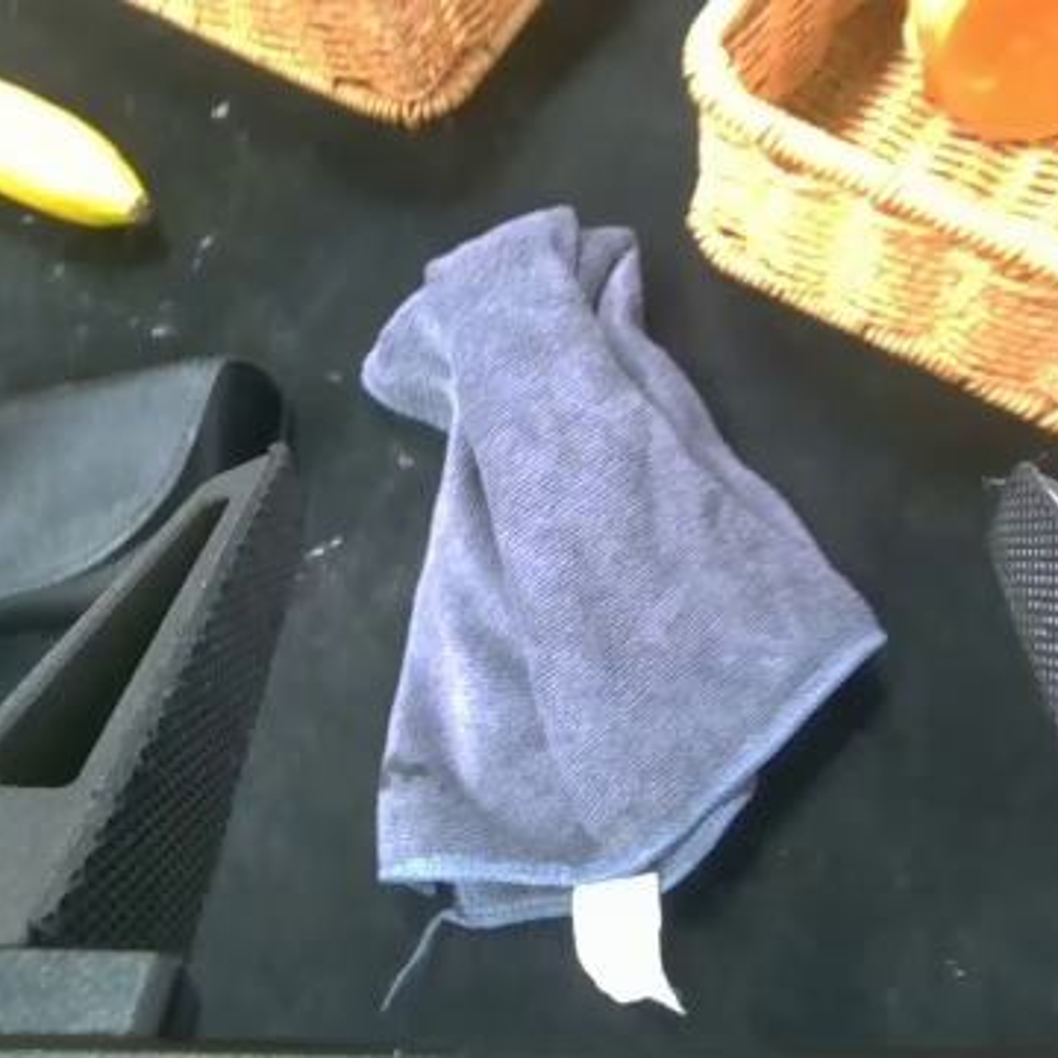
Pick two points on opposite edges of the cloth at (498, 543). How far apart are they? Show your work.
Physical size ≈ 17.1 cm
Endpoints: (375, 348), (698, 860)
Size in pixels = √((698 - 375)² + (860 - 348)²) = 605 px
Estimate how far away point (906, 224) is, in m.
0.230
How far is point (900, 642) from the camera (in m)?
0.256
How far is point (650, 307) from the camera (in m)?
0.300
